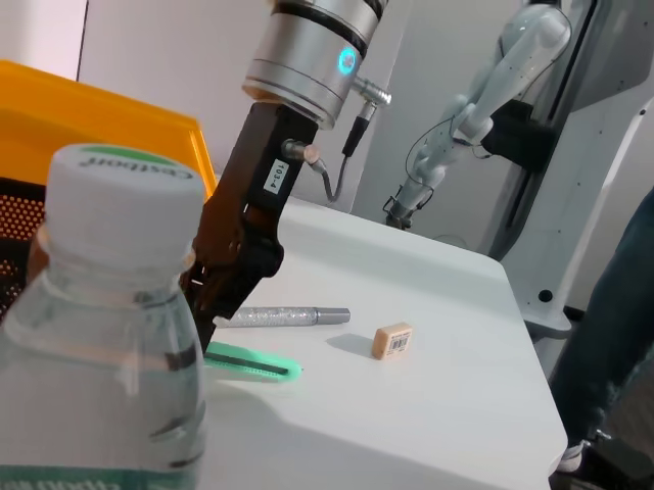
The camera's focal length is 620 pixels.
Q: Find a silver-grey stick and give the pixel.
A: (284, 319)
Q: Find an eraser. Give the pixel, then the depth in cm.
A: (392, 339), 46cm
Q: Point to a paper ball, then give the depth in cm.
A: not found
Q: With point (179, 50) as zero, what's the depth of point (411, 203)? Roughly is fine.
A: 114cm
